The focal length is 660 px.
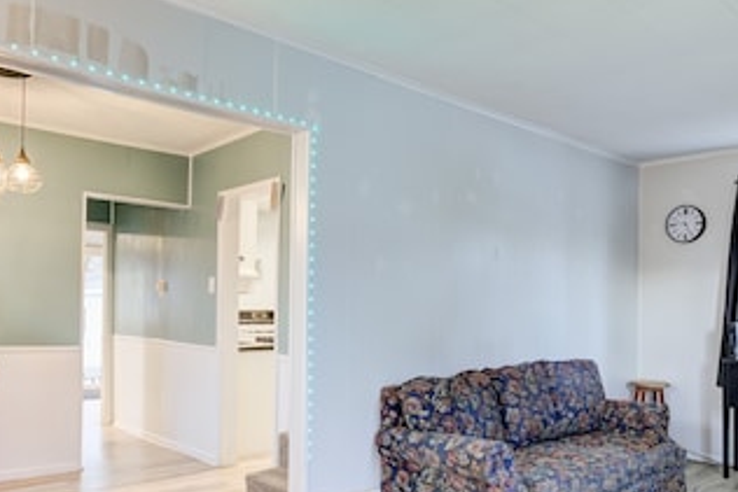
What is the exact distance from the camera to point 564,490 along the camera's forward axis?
3012 millimetres

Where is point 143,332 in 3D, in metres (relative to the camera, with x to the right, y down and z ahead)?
(-2.10, 0.83, 6.31)

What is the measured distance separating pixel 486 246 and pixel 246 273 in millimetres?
2647

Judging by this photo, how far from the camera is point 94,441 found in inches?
237

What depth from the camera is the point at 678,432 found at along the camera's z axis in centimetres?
538

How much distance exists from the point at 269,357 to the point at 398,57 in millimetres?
3137

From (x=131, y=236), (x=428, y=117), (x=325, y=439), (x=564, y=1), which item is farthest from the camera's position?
(x=131, y=236)

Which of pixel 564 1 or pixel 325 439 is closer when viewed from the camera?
pixel 564 1

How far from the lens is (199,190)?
5.67 metres

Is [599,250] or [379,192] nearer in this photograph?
[379,192]

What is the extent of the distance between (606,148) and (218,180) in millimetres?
3101

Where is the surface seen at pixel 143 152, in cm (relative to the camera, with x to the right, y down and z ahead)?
(-182, -74, 557)

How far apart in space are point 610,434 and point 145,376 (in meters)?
4.18

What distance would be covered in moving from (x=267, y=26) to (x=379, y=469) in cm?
230

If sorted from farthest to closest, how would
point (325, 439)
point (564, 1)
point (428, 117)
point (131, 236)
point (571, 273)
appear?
point (131, 236), point (571, 273), point (428, 117), point (325, 439), point (564, 1)

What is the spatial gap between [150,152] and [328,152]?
2701 millimetres

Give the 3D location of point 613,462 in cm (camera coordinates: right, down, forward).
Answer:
(129, 115, 335)

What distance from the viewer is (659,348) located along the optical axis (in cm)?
555

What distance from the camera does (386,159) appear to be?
3.71 meters

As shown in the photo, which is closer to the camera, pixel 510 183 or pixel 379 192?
pixel 379 192

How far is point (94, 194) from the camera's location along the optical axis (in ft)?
17.3

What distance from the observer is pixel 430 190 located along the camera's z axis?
3934mm

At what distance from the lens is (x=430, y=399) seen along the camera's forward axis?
11.5 ft
